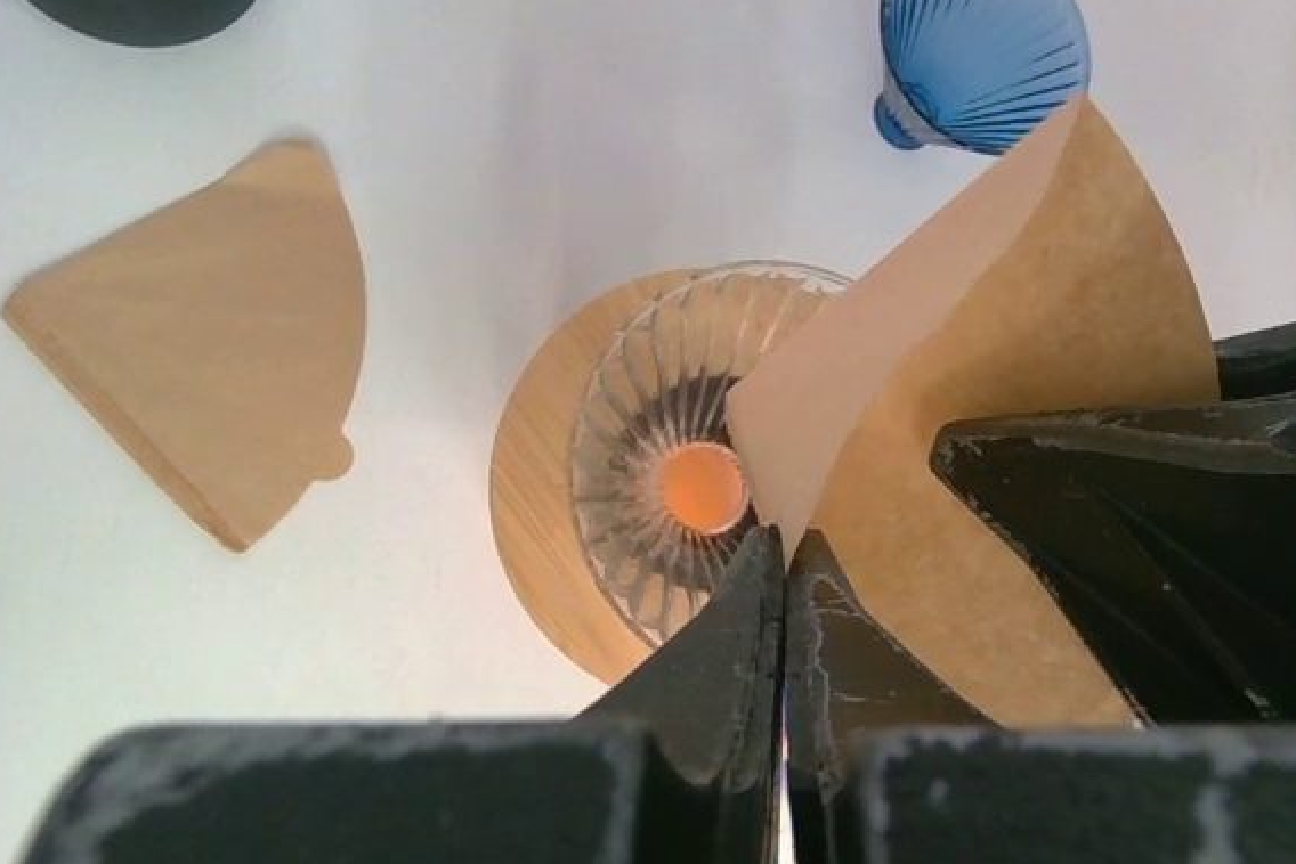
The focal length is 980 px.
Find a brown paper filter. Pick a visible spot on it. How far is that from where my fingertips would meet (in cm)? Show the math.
Where the fingertips would meet: at (786, 550), depth ~ 14.9 cm
Brown paper filter: at (197, 320), depth ~ 35.2 cm
Forward = object depth - fingertip depth = 35.2 - 14.9 = 20.3 cm
Right of the fingertips ~ -21.5 cm
Down from the fingertips ~ -5.8 cm
Distance = sqrt(forward**2 + right**2 + down**2) = sqrt(20.3**2 + (-21.5)**2 + (-5.8)**2) = 30.1 cm
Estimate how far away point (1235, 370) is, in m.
0.162
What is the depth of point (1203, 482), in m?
0.136
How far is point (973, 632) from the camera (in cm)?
16.8
